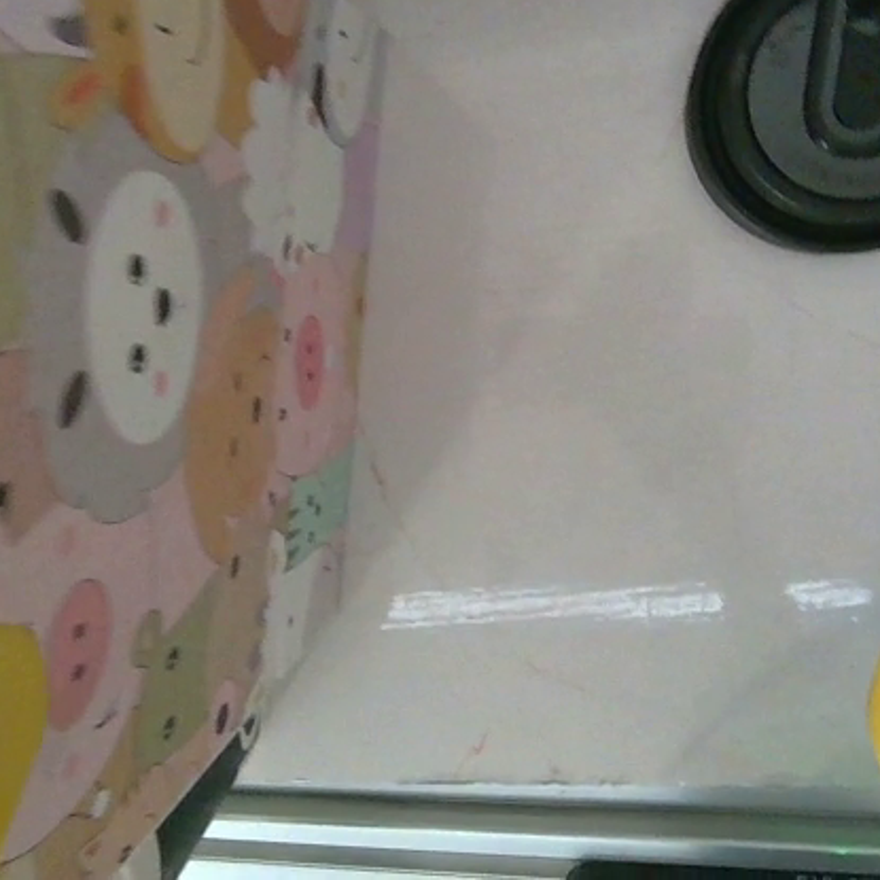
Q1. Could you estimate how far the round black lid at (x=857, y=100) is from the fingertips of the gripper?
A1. 19.9 centimetres

